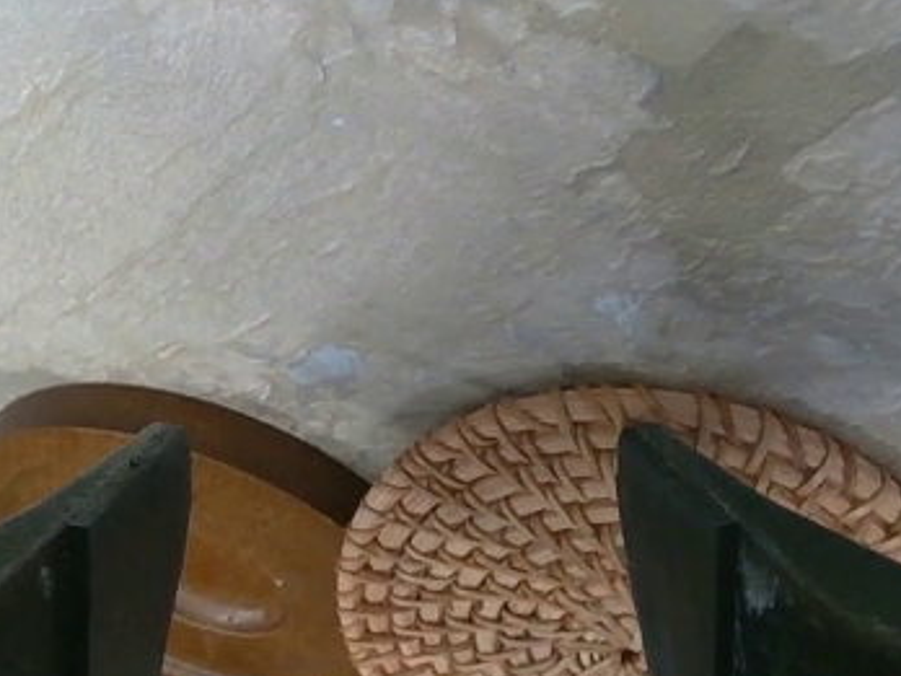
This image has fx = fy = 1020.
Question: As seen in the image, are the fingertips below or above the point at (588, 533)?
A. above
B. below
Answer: A

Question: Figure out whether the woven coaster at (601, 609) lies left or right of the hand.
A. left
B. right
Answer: B

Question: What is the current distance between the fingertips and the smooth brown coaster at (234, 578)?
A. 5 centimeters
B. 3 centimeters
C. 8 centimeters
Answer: C

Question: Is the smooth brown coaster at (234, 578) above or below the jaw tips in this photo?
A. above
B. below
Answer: B

